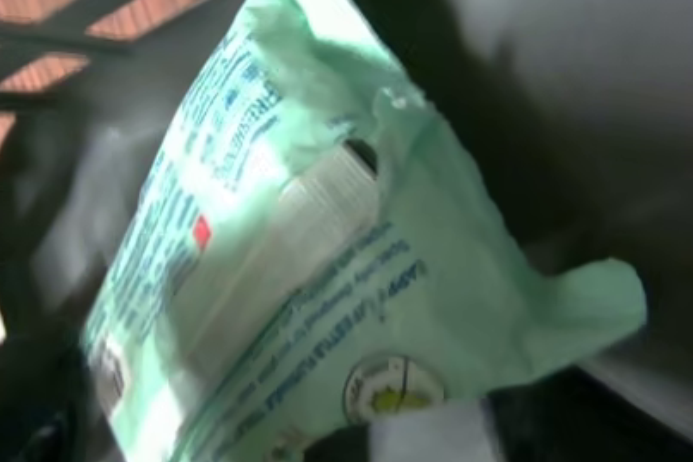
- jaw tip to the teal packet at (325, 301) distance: 3 cm
